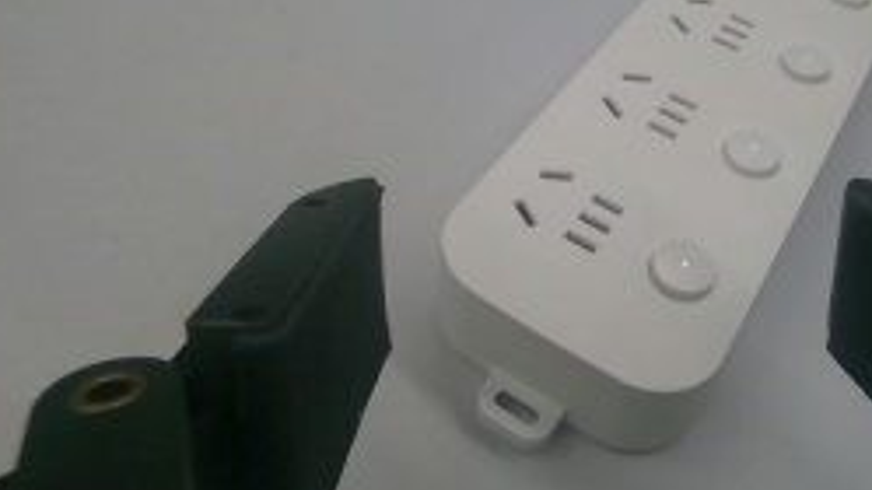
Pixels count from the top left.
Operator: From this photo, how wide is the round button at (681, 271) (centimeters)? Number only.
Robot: 1.4
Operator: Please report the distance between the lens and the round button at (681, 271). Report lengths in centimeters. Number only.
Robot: 16.6
